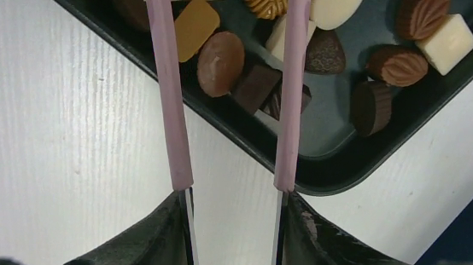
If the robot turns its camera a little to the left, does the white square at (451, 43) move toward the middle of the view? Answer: No.
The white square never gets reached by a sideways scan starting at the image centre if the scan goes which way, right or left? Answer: Left.
